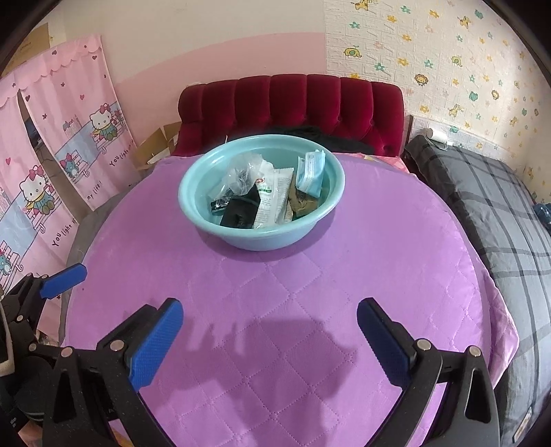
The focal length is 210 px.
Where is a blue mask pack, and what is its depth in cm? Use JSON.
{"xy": [312, 170], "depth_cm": 32.7}
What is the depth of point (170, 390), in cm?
21.4
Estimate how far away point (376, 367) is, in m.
0.21
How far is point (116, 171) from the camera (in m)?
1.13
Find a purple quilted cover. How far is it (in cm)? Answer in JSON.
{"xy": [276, 327], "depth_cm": 26.8}
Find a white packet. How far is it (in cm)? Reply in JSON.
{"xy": [272, 199], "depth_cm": 33.9}
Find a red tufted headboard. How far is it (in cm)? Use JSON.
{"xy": [293, 107], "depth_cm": 90.9}
